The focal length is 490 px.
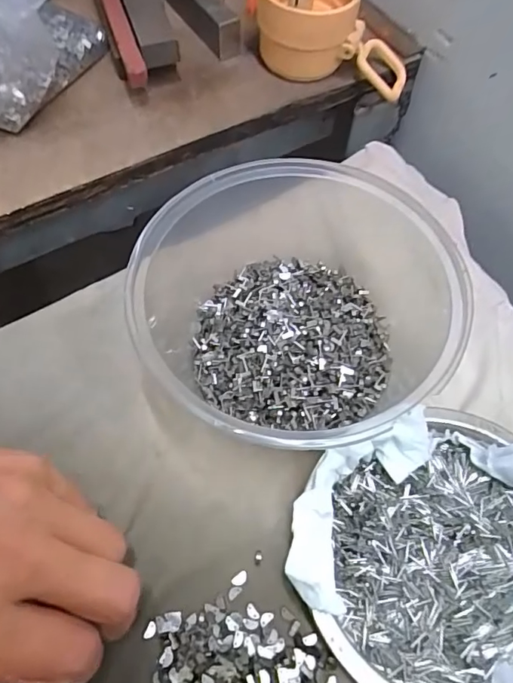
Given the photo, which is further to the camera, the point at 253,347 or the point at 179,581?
the point at 253,347

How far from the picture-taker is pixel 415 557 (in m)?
0.217

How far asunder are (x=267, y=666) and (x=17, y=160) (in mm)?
301

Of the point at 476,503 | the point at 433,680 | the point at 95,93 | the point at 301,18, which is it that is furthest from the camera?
the point at 95,93

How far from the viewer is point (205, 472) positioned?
238 mm

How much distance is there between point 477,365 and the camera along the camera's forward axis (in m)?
0.267

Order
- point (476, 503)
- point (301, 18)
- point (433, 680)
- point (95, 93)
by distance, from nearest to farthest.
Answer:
1. point (433, 680)
2. point (476, 503)
3. point (301, 18)
4. point (95, 93)

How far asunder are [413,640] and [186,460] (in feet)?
0.405

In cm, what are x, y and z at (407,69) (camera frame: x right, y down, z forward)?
(10.5, -18.9, 34.4)

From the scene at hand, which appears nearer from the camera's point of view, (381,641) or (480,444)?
(381,641)

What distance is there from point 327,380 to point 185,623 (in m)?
0.123

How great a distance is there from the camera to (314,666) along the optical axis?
0.201 meters

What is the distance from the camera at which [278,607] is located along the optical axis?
0.210m

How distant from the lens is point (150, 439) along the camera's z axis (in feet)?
0.799

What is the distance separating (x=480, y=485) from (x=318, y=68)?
0.900 feet

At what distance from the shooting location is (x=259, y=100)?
0.322 metres

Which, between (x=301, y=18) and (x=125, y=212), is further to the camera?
(x=125, y=212)

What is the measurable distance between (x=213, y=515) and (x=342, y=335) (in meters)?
0.107

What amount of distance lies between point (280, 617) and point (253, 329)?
0.434 ft

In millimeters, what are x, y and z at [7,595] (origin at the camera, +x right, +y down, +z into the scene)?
(-78, 80, 154)

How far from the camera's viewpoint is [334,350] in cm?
24.5

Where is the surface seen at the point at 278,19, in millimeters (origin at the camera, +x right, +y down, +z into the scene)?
(13, -196, 300)

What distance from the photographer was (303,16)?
0.290m
